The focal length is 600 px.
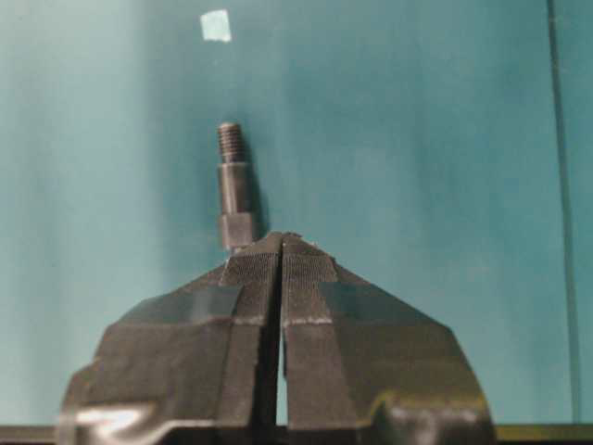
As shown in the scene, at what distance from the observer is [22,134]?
0.26 m

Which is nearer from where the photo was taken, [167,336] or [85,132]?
[167,336]

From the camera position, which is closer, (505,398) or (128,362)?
(128,362)

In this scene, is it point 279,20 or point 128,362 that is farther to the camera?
point 279,20

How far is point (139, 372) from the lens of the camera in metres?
0.07

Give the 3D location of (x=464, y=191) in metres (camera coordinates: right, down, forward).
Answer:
(0.079, -0.018, 0.276)

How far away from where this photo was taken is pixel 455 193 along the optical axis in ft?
0.91

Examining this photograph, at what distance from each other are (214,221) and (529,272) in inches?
5.84

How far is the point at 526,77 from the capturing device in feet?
0.90

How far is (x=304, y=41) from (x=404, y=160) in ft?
0.23

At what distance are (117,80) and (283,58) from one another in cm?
7.4

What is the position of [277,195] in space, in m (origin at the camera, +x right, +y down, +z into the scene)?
(-0.007, -0.016, 0.272)

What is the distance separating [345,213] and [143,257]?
3.68 inches

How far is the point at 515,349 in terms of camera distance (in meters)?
0.28

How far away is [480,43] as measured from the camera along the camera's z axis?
271mm

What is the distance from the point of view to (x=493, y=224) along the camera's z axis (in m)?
0.28

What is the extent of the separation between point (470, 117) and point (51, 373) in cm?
22.4

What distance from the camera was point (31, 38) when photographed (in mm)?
261

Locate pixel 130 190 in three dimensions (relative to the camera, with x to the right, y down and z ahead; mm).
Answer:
(-72, -18, 269)

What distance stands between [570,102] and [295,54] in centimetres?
12.8

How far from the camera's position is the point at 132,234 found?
0.27 metres
